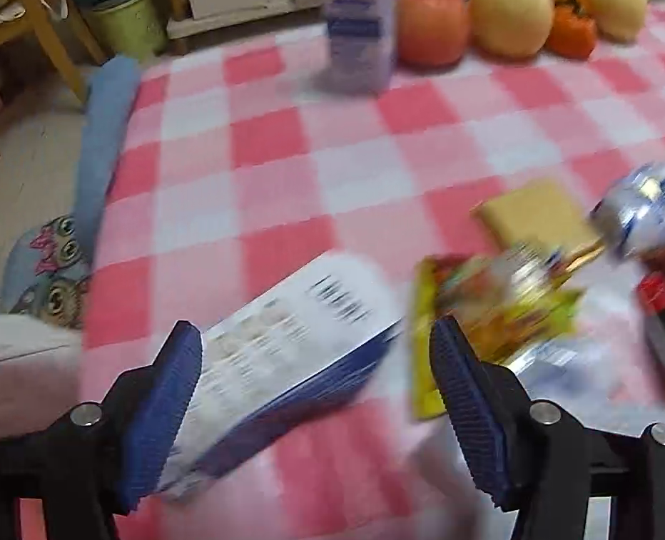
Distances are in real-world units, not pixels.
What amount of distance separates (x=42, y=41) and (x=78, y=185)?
39.71 inches

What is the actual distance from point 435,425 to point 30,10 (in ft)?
4.180

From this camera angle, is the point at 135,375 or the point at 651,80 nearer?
the point at 135,375

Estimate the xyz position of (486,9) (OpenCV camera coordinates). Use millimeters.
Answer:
(132, -212, 301)

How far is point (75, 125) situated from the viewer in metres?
1.119

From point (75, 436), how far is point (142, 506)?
13.6cm

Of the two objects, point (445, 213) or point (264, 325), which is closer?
point (264, 325)

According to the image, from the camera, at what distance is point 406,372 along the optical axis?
0.201m

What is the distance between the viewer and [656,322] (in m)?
0.183

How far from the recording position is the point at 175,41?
1234 millimetres

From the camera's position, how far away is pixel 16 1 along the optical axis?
779 millimetres

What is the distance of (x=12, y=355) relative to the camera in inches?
8.31

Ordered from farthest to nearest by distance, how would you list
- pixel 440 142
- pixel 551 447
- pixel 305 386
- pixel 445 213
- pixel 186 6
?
1. pixel 186 6
2. pixel 440 142
3. pixel 445 213
4. pixel 305 386
5. pixel 551 447

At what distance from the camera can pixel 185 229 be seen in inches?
10.27

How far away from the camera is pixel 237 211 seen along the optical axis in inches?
10.44

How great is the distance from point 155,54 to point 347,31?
4.231 ft

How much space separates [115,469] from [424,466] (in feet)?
0.468

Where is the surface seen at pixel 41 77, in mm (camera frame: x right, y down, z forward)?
(-1162, -732, 1330)

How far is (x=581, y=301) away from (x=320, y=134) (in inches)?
8.00

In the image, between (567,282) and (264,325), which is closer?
(264,325)

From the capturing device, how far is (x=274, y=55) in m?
0.368

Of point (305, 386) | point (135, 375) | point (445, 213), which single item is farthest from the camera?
point (445, 213)

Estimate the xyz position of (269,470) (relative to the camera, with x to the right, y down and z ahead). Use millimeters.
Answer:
(-27, 90, 180)
